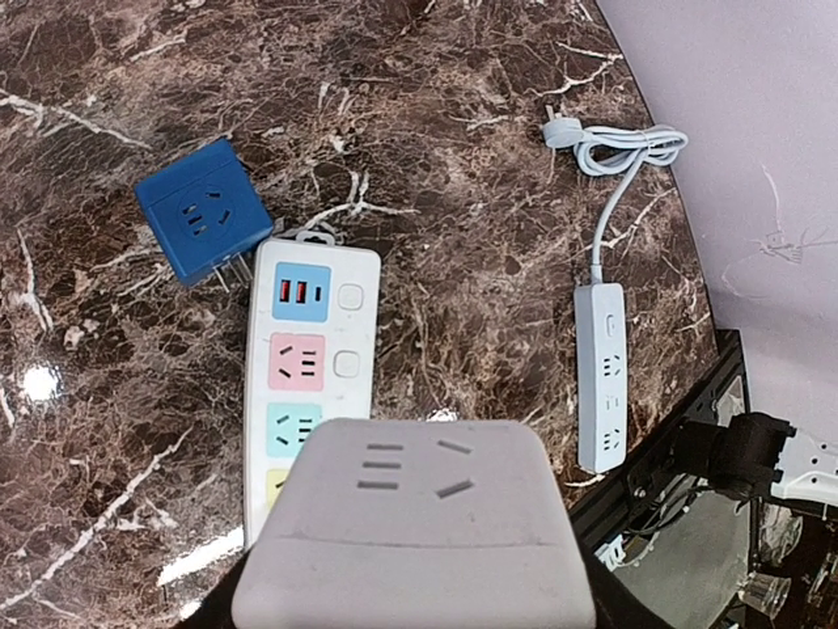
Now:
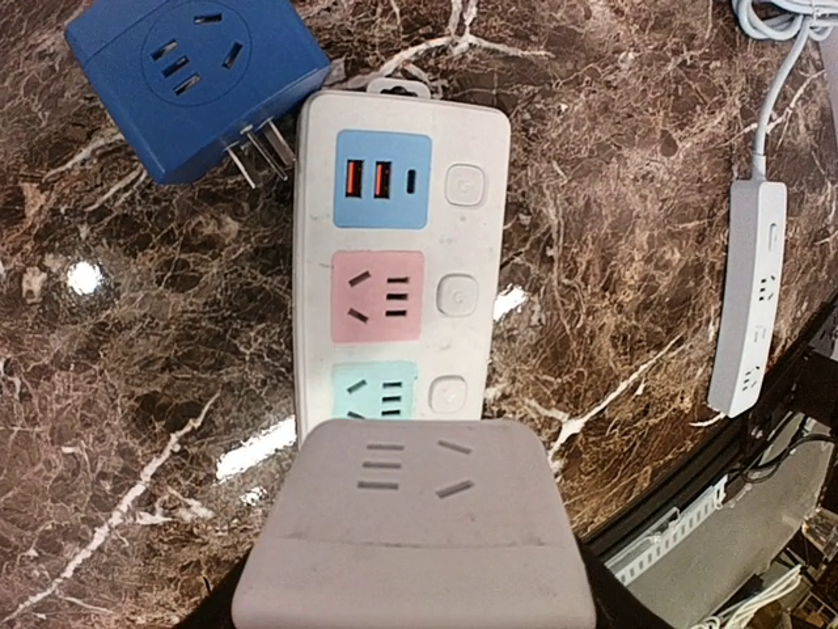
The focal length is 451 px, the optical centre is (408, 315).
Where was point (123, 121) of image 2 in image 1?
[165, 244]
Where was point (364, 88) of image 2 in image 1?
[294, 237]
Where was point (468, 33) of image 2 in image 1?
[361, 200]
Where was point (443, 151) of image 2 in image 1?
[337, 276]
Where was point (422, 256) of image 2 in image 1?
[324, 338]
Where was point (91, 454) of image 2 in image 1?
[92, 466]
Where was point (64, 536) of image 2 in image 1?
[54, 538]
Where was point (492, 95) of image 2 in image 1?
[376, 240]
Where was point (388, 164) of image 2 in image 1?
[305, 283]
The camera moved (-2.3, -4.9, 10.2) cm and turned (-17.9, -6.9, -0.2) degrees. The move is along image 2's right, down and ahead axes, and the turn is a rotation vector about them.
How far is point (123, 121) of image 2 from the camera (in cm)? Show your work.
Same point in image 1: (165, 244)
Lens distortion: too large to triangulate
Depth ≈ 9.7 cm
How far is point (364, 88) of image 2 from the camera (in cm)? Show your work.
Same point in image 1: (294, 237)
Lens distortion: too large to triangulate
Depth ≈ 16.7 cm
